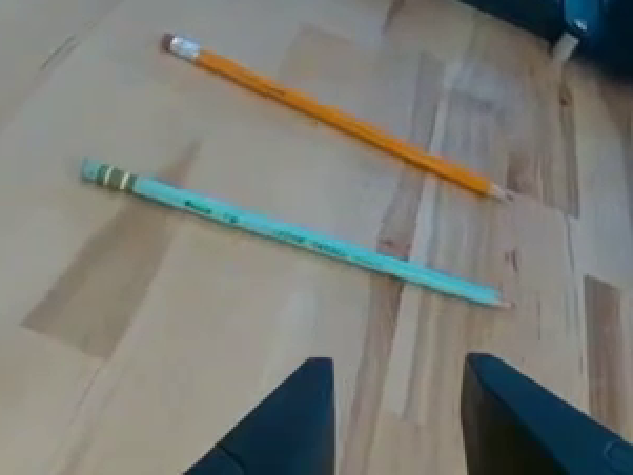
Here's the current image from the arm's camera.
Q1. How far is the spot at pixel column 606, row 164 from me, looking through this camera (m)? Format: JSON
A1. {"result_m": 0.396}

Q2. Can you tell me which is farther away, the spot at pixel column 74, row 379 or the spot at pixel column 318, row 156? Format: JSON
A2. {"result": "spot at pixel column 318, row 156"}

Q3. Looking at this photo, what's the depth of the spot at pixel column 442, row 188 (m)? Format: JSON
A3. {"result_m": 0.335}

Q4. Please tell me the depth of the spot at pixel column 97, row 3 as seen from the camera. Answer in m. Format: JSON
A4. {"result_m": 0.344}

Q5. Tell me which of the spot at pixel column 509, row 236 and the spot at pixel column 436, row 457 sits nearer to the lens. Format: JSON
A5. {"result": "spot at pixel column 436, row 457"}

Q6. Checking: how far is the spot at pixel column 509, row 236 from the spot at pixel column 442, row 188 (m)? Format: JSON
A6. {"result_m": 0.040}

